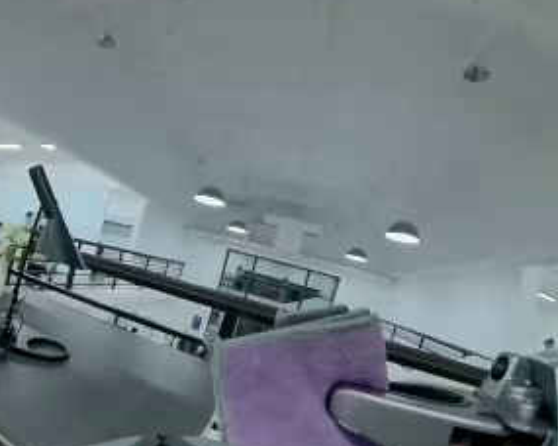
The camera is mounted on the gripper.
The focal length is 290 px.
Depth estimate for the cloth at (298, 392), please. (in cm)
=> 17.9 cm.
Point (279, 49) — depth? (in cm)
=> 318.1 cm.
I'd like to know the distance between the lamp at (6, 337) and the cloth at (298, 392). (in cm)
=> 81.1 cm.
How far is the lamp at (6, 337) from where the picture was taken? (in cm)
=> 50.9 cm.
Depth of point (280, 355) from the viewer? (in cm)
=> 18.6 cm.
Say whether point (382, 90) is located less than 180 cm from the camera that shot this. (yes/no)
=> No.
